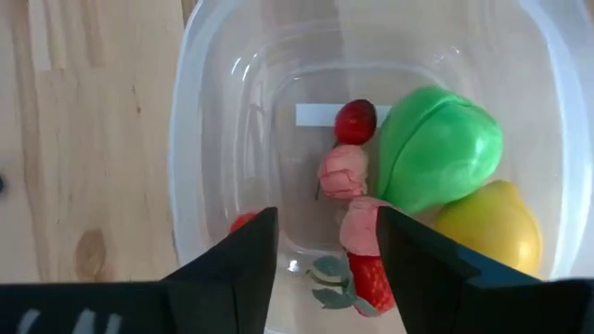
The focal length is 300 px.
> If a robot asked for the leftmost of the yellow lemon and the red cherry located at (355, 123) picked the yellow lemon, did it make a mistake?
yes
> If you guide a person sharing the camera's view toward the yellow lemon by clock directions, with 12 straight ahead, is it closer to 3 o'clock or 9 o'clock?
3 o'clock
> Calling sorted(objects, key=lambda o: o.y) on pixel coordinates with y pointing down, which is first, the yellow lemon or the red cherry located at (355, 123)?
the red cherry
